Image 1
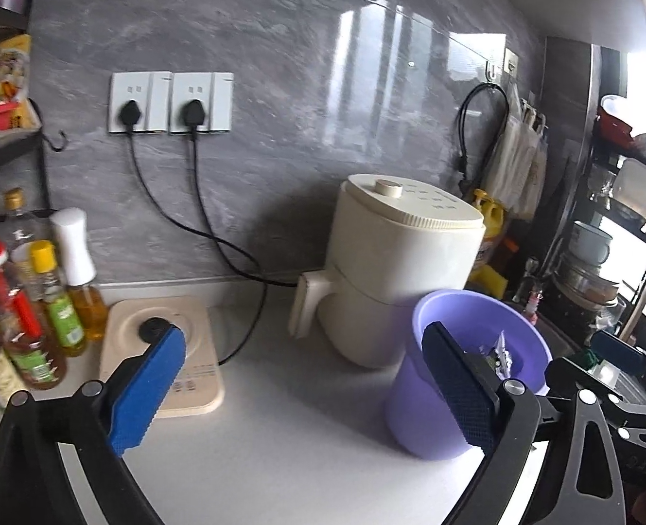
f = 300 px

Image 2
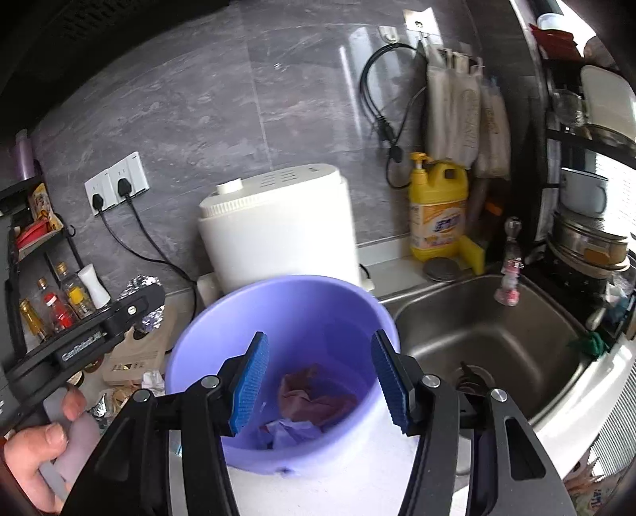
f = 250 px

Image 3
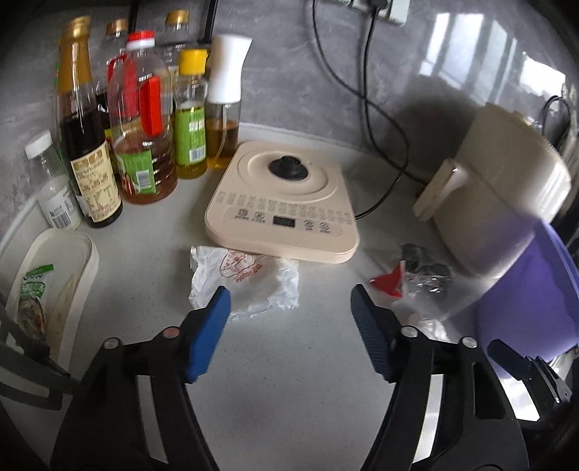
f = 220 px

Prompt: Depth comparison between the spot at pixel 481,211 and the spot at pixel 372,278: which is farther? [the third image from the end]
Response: spot at pixel 481,211

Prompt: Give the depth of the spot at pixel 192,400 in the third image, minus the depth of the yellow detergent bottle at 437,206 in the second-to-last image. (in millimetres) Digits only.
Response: -327

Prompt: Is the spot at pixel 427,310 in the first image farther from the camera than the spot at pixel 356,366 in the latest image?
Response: yes

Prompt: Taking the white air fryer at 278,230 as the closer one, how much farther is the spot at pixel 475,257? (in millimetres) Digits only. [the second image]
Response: 190

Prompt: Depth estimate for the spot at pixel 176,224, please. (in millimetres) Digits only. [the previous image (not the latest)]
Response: 447

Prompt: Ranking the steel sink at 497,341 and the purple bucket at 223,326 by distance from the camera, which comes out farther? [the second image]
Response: steel sink

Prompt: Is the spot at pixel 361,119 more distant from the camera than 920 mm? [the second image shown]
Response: no

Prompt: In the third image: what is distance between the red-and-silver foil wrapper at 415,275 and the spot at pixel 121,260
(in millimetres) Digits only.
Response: 318

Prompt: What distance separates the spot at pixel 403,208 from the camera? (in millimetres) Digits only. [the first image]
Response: 345

